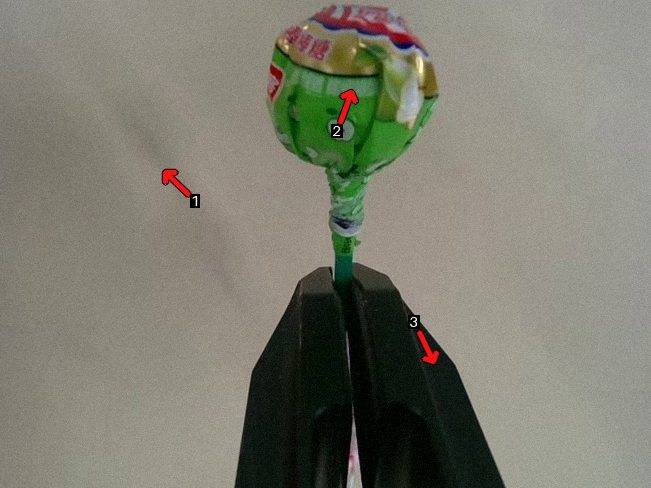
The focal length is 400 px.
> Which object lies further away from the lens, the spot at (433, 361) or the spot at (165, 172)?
The spot at (165, 172), it's more distant.
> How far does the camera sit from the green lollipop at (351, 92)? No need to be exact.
I'd estimate 7 centimeters.
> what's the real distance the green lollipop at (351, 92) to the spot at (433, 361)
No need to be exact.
Estimated: 5 centimeters.
